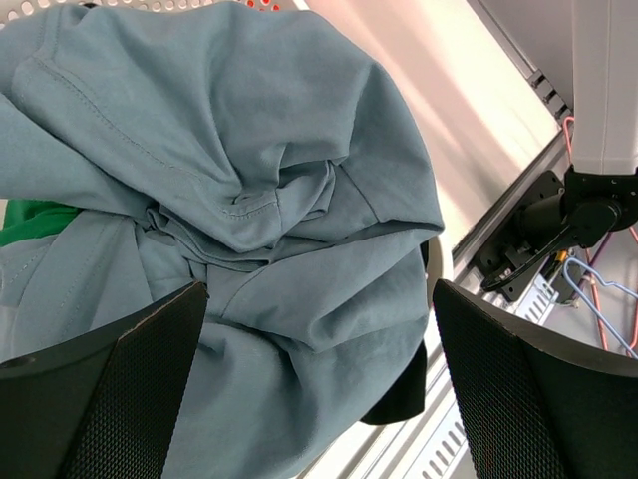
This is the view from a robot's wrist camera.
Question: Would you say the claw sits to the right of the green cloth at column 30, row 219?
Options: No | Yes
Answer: Yes

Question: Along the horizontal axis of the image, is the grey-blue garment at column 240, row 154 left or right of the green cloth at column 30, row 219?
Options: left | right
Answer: right

